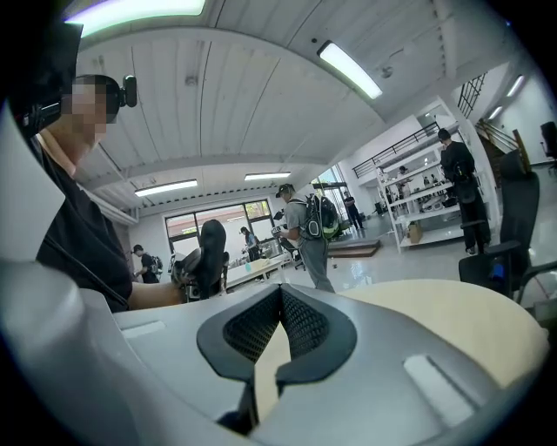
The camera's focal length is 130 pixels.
Which is farther from the spot the photo was taken from, the point at (162, 239) or the point at (339, 119)? The point at (162, 239).
distance camera the point at (305, 107)
Answer in metres. 1.69m.
Depth of the point at (213, 158) from the viewer (metres)? 2.20m.
Work out which of the point at (242, 172) and the point at (164, 183) is closer to the camera. The point at (164, 183).
dist the point at (242, 172) to the point at (213, 158) (metres)? 1.03m.
Quick one: depth of the point at (181, 229) (metres)? 3.54m.
